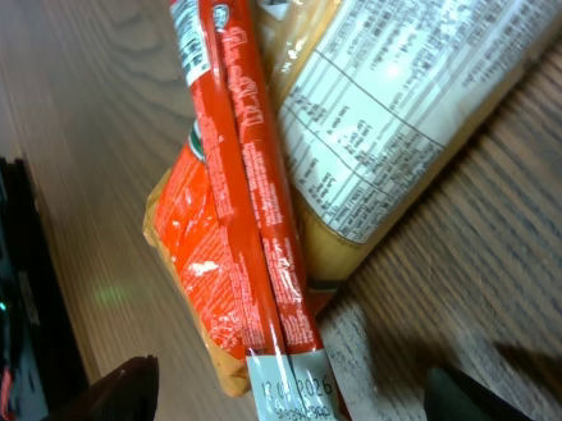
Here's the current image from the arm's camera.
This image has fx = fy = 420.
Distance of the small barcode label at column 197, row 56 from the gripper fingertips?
About 9.4 cm from the small barcode label at column 197, row 56.
